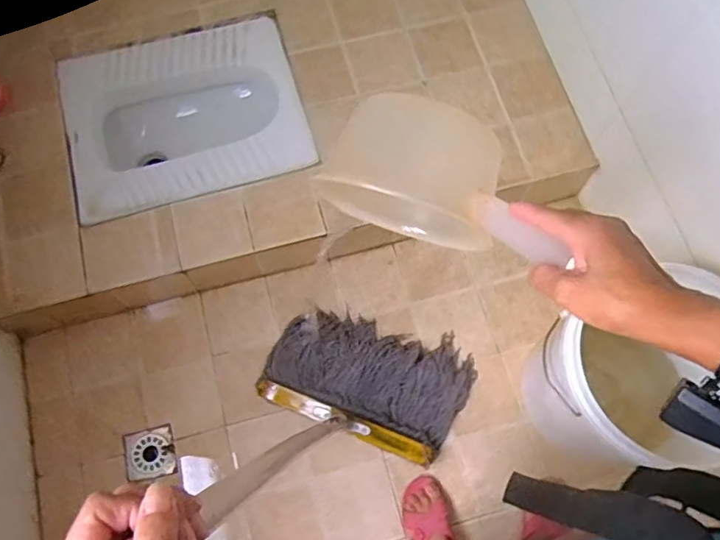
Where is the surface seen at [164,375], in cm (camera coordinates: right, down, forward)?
(-41.1, 22.2, 116.9)

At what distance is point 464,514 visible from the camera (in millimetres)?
1108

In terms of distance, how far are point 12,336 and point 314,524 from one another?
0.707 m

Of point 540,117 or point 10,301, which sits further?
point 540,117

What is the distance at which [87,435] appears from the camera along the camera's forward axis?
3.613ft

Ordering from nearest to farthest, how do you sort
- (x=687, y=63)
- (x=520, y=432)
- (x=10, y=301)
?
1. (x=687, y=63)
2. (x=10, y=301)
3. (x=520, y=432)

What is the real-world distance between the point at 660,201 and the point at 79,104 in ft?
3.801

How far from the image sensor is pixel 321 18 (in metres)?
1.294

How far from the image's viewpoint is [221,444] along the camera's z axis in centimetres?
117.3

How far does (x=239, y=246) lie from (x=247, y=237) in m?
0.026

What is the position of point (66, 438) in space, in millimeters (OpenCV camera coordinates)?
(-577, 332, 1088)

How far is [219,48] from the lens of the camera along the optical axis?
1267 millimetres

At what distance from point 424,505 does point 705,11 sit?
0.951 metres

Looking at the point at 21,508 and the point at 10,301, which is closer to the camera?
the point at 21,508

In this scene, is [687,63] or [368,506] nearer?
[687,63]

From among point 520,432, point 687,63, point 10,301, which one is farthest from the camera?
point 520,432

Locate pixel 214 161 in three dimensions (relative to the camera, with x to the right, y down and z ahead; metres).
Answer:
(-0.310, -0.231, 1.192)

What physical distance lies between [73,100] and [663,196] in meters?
1.176

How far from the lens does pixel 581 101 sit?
3.973 feet

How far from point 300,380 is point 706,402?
35.14 inches

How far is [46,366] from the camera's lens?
1125mm

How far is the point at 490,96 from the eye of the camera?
4.091 ft

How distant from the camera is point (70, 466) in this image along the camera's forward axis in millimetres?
1077
